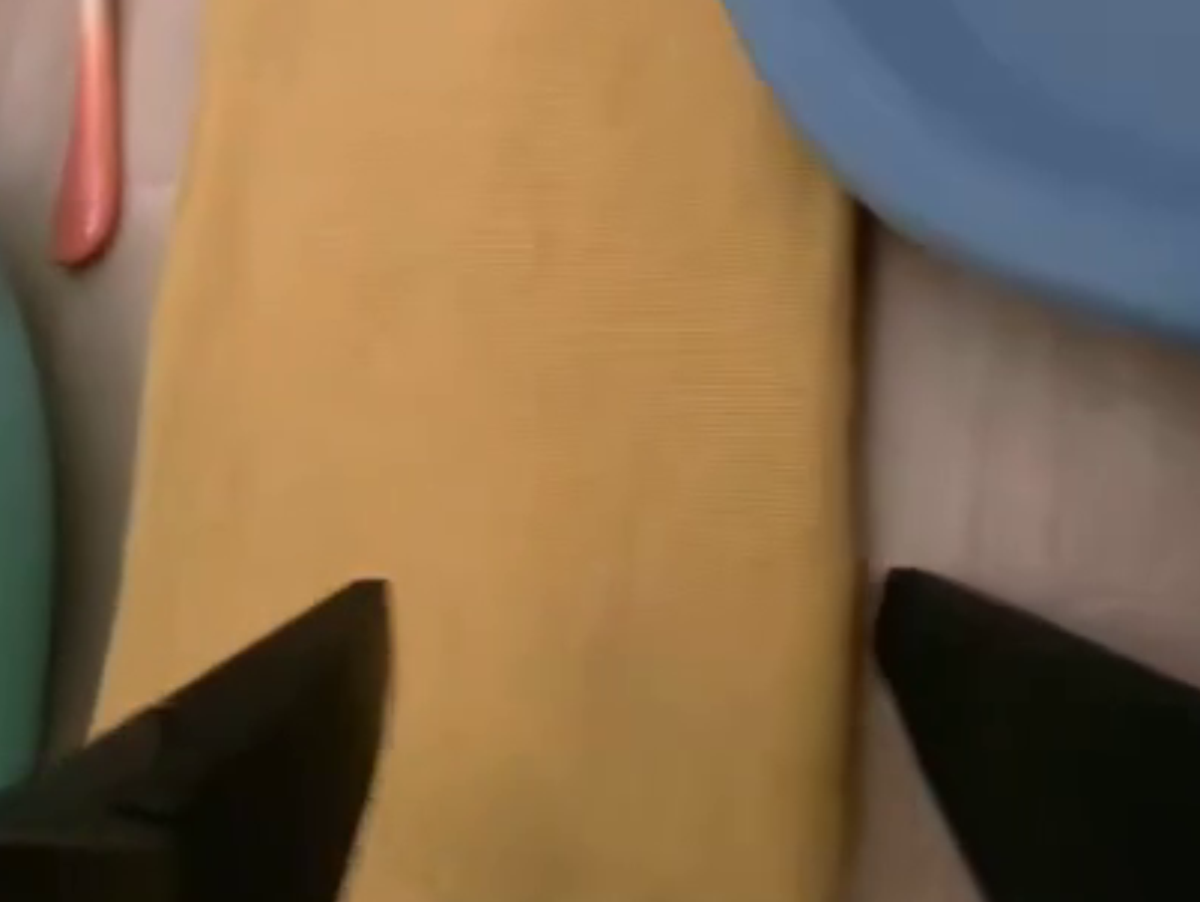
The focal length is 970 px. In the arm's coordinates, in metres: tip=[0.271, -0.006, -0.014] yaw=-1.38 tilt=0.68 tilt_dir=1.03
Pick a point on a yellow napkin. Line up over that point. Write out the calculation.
Yellow napkin: at (497, 401)
Going straight down, the gripper lands at: (643, 602)
Error right in the picture: about -0.021 m
Error up in the picture: about 0.024 m
Picture right, in the arm's axes = (cos(yaw), sin(yaw)) = (cos(-1.38), sin(-1.38)) = (0.190, -0.982)
Picture up, in the arm's axes = (-sin(yaw), cos(yaw)) = (0.982, 0.190)
Move = error right * picture right + error up * picture up = -0.021 * (0.190, -0.982) + 0.024 * (0.982, 0.190) = (0.020, 0.025) m
Target = tip + move = (0.271, -0.006) + (0.020, 0.025) = (0.291, 0.019) m
Distance to move = sqrt(0.020^2 + 0.025^2) = 0.032 m
Lined up already (within 0.02 m)? 0.032 >= 0.02, so no
